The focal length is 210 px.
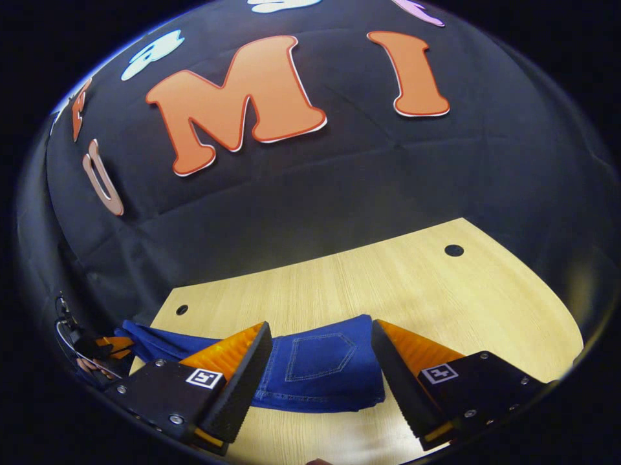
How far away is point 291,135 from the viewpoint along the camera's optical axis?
390 mm

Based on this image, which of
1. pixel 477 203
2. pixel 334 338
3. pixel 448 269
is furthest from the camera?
pixel 477 203

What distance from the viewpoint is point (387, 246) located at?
1.824ft

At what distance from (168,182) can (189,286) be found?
463 mm

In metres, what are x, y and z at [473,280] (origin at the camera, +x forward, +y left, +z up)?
(0.348, -0.365, -0.120)

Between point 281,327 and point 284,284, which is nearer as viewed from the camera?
point 281,327

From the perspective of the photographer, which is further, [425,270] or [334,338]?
[425,270]

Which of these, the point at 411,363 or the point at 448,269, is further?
the point at 448,269

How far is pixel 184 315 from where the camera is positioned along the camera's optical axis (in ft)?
1.76

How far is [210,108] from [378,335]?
0.51 metres

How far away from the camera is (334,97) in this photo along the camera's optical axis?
0.34m

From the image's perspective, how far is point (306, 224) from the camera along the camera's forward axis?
0.54 meters

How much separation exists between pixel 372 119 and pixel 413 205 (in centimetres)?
27.5

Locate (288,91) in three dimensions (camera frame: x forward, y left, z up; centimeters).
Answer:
(32.6, 4.5, 32.5)

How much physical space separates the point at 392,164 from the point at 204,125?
44.1 cm

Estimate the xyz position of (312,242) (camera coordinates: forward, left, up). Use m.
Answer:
(0.573, -0.005, -0.032)

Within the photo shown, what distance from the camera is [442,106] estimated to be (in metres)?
0.33

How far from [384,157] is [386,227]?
0.22 metres

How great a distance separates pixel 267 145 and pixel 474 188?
1.942 feet

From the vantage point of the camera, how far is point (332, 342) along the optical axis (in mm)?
310

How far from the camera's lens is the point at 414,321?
325 mm

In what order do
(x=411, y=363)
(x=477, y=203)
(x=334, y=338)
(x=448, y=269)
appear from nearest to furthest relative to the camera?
1. (x=411, y=363)
2. (x=334, y=338)
3. (x=448, y=269)
4. (x=477, y=203)

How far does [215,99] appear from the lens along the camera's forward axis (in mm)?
319
